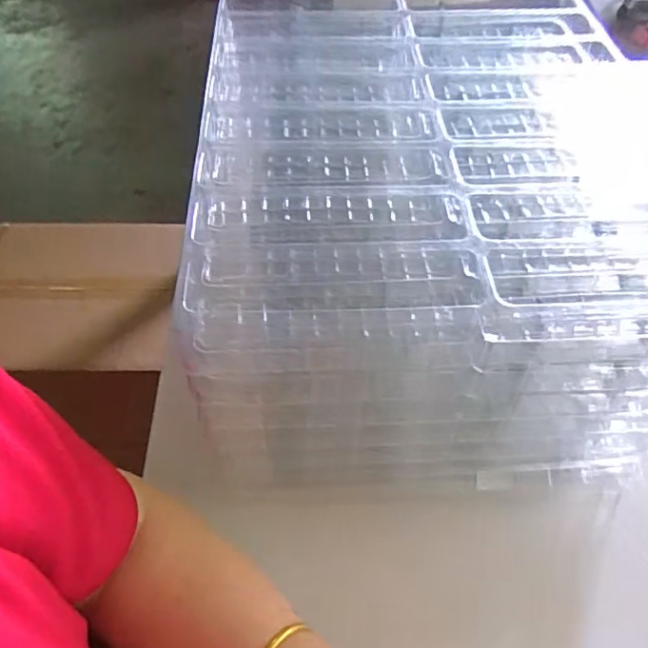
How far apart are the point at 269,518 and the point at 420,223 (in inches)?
10.39

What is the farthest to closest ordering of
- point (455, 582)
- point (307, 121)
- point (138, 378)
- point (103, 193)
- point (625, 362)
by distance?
point (103, 193) → point (138, 378) → point (307, 121) → point (455, 582) → point (625, 362)

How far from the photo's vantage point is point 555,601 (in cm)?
40.0

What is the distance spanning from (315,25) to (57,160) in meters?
1.691

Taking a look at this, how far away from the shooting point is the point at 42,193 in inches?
76.29

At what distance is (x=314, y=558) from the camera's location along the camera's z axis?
1.455 ft

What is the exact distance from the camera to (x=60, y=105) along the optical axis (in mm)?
2171

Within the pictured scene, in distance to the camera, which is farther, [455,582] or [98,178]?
[98,178]

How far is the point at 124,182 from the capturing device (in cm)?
188.4

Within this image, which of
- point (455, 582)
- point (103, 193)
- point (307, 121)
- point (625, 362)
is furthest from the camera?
point (103, 193)

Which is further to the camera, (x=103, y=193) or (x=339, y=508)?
(x=103, y=193)

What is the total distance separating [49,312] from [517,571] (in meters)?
0.823

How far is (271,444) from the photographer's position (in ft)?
1.240

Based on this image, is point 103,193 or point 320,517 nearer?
point 320,517

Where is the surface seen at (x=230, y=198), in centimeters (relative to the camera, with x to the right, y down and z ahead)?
(-6.5, -8.7, 40.6)

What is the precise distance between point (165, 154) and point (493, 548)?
185.4 cm

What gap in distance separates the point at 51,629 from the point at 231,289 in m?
0.203

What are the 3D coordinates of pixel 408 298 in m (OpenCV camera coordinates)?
(0.053, -0.015, 0.350)

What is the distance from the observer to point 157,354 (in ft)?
2.975

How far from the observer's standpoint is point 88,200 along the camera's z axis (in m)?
1.901

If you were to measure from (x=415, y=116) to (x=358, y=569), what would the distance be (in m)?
0.372

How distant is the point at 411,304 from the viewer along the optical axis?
0.348 meters

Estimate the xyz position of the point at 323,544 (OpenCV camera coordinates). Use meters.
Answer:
(0.000, 0.183, 0.447)
